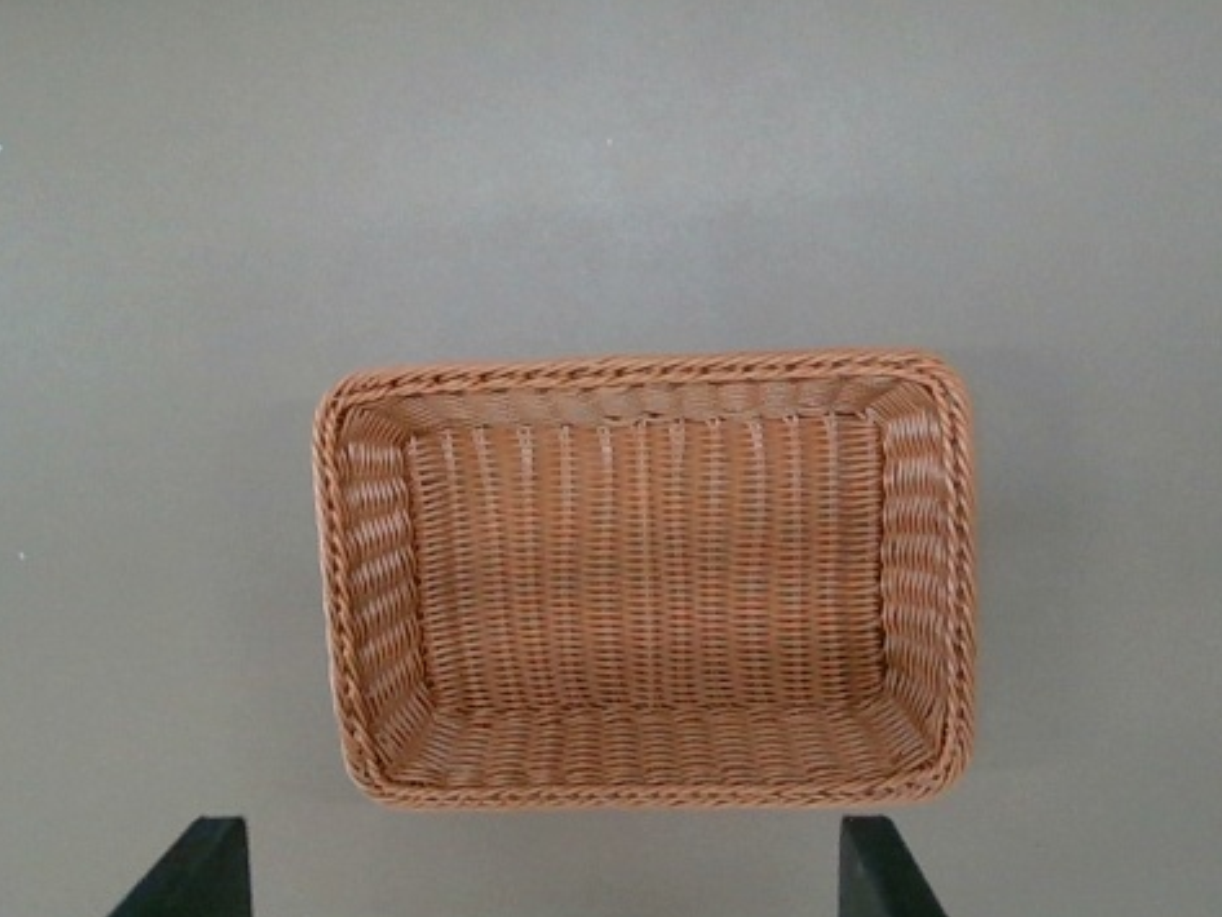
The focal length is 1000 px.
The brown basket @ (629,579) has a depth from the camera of 58.6 cm.
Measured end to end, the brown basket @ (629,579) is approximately 33.8 cm.
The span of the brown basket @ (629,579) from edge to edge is 23.6 cm.
